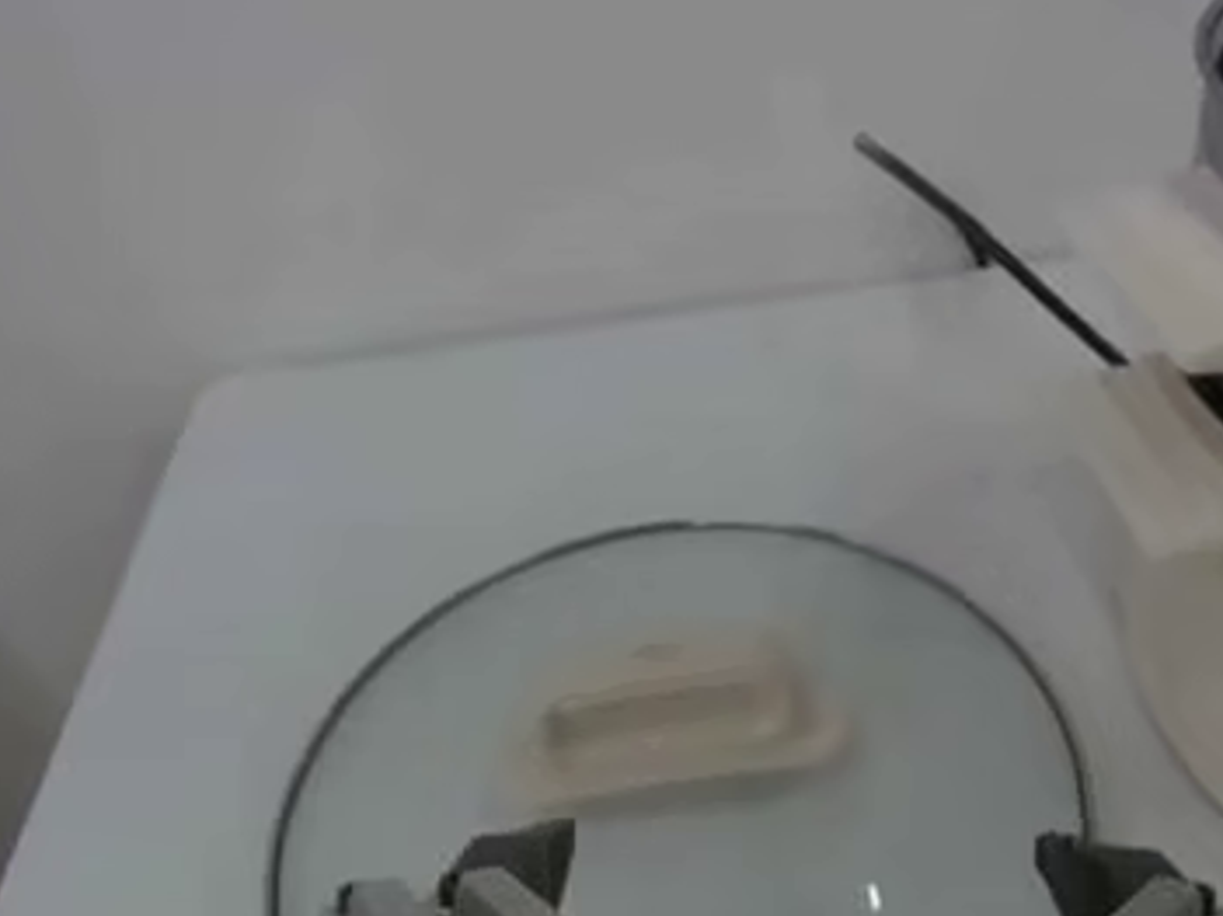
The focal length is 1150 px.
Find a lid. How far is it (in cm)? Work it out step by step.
Pixel: (729, 691)
Edge pixels: (305, 766), (1064, 725)
Size in pixels = sqrt((1064 - 305)^2 + (766 - 725)^2) = 760 px
Real size: about 27.9 cm
Distance from the camera = focal length * real size / size in pixels = 1150 * 27.9 / 760 = 42.2 cm
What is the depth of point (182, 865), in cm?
39.7
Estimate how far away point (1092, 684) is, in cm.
43.4
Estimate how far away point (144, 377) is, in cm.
61.4
